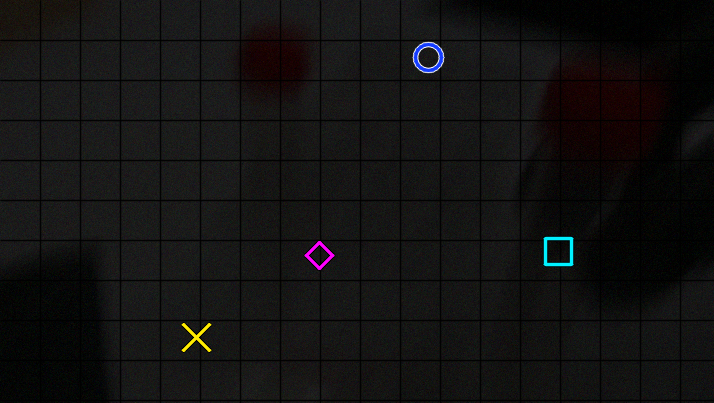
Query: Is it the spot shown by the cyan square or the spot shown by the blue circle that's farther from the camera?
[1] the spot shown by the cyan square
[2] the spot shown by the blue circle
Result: [2] the spot shown by the blue circle
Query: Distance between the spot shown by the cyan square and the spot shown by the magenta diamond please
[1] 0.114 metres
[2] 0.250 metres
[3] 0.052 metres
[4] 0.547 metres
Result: [1] 0.114 metres
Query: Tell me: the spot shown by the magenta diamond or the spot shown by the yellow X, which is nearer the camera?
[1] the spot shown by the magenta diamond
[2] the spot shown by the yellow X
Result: [1] the spot shown by the magenta diamond
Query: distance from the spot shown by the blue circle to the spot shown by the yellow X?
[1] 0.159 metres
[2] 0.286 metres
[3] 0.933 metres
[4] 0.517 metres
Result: [1] 0.159 metres
